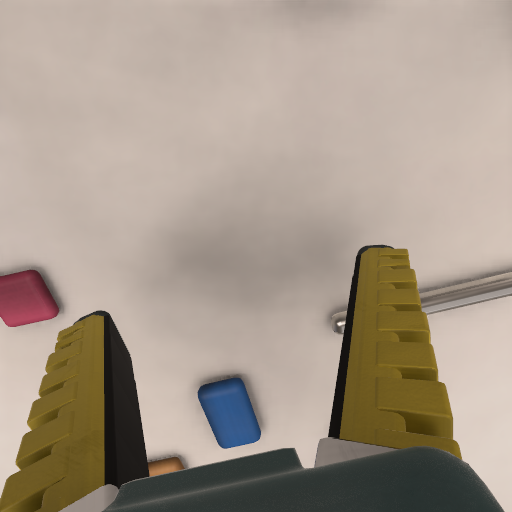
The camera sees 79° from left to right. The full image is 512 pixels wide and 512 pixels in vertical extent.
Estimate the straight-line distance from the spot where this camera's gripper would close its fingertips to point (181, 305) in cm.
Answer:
7.7

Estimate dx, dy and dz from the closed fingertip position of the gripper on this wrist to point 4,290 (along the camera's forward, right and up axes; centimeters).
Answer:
(4.5, -14.0, 0.2)

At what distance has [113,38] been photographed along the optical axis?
147 millimetres

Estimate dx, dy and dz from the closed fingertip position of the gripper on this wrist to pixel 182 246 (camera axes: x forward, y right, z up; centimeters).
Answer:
(5.0, -3.6, 2.8)

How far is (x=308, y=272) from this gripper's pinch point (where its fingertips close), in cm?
7.4

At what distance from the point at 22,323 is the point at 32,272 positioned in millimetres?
36

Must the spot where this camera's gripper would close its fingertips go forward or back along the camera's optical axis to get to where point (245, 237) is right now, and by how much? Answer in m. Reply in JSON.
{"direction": "forward", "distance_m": 0.049}

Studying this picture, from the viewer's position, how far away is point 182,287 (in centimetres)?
19.9

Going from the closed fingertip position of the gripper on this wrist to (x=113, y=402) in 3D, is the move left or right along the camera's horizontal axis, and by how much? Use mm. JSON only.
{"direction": "left", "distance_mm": 31}

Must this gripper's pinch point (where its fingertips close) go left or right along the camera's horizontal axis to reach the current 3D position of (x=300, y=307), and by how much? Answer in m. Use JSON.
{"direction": "right", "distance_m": 0.038}

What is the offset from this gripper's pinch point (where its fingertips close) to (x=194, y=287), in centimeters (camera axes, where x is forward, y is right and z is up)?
(6.0, -3.1, 0.2)

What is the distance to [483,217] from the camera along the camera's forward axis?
0.189 m

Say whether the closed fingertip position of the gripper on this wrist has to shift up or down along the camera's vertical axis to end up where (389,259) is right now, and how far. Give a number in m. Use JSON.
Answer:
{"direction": "up", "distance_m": 0.021}

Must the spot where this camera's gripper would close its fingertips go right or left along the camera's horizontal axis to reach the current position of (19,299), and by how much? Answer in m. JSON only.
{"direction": "left", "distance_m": 0.133}

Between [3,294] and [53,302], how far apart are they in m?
0.026

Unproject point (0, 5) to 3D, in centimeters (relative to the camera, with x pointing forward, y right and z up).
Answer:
(14.0, -11.5, 11.3)

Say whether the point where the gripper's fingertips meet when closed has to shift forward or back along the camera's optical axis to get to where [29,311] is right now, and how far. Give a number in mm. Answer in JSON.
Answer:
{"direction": "forward", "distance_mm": 51}

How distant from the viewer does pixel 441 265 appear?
0.657 ft

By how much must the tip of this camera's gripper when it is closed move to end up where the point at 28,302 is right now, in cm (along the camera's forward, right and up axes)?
(4.8, -12.8, -0.5)

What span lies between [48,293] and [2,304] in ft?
0.085
